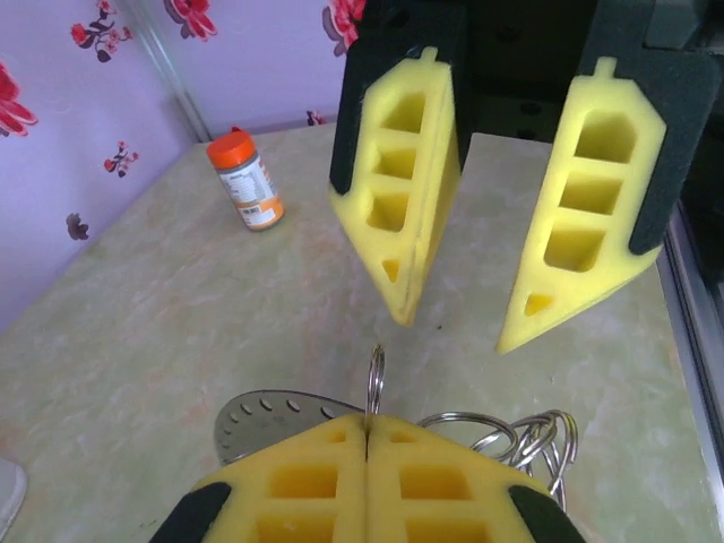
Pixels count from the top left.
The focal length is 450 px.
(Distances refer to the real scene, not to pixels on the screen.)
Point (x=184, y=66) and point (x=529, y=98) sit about 821 mm from each other.
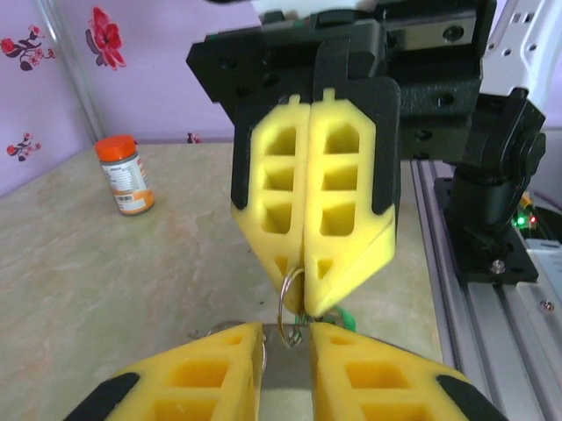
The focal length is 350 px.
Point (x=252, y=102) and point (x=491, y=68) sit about 296 mm from each other.
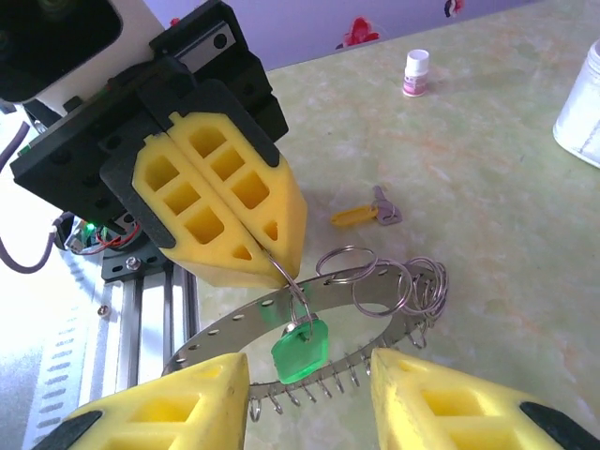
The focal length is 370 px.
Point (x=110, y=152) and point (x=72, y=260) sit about 320 mm from each other.
